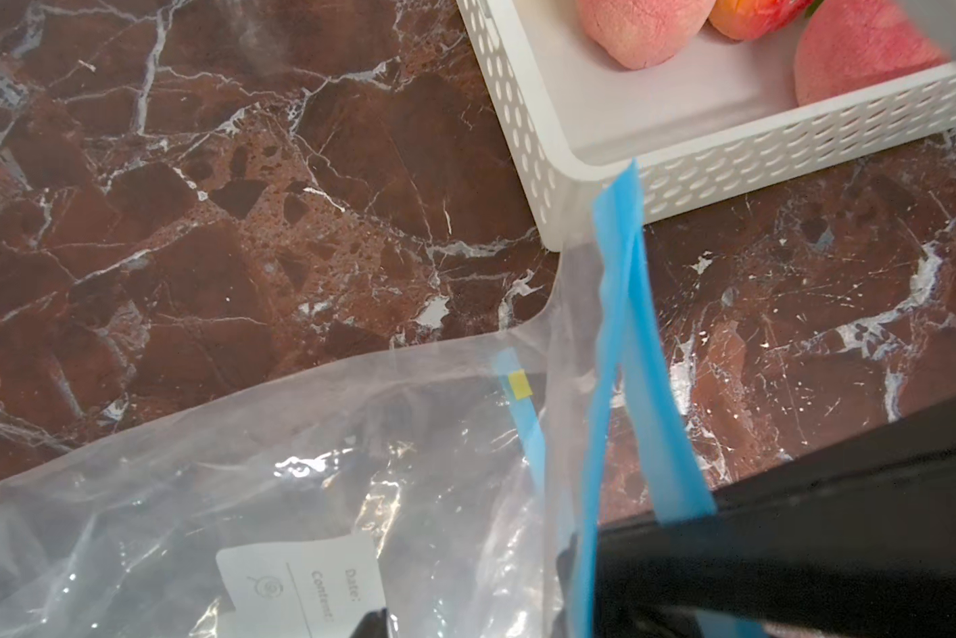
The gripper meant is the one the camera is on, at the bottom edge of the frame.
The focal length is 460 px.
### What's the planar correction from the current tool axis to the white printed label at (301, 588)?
Left by 3.3 inches and down by 3.9 inches

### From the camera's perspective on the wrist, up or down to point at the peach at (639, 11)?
Up

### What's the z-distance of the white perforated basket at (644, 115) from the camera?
About 11.0 inches

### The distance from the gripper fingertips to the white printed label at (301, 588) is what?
About 6.3 inches

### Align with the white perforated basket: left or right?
Right

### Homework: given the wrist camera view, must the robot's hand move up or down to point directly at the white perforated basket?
Up

